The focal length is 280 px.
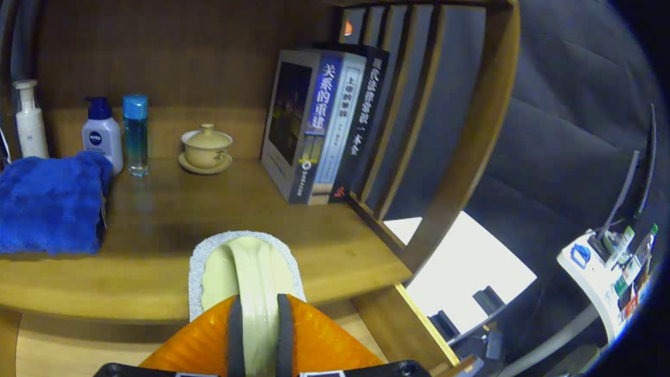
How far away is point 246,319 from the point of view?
0.361ft

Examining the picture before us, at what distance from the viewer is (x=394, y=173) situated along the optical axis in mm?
360

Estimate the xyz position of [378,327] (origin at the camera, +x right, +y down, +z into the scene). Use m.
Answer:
(0.074, 0.220, 0.343)

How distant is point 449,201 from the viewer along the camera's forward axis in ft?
0.919

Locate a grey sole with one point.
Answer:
[250, 270]

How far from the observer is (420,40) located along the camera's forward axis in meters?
0.297

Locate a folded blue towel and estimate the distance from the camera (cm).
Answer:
(40, 207), 15.6 cm

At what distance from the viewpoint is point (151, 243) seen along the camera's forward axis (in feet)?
0.822

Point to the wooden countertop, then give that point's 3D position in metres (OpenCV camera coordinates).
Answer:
(153, 227), at (-0.209, 0.057, 0.274)

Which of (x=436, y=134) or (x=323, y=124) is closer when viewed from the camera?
(x=323, y=124)

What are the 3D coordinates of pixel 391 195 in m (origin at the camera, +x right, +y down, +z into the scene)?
(0.077, 0.012, 0.372)

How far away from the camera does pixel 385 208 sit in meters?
0.382

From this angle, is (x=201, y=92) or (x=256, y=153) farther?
(x=256, y=153)

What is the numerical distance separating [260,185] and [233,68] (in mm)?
234

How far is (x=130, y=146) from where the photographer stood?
33.2 cm

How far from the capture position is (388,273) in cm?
31.6

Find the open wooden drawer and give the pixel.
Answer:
[67, 367]

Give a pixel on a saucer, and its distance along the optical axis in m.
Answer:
[207,171], 0.403 m

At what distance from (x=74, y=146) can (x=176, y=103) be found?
8.72 inches

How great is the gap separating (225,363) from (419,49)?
38.2cm

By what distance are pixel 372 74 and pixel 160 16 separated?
347mm

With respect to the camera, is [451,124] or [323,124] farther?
[451,124]
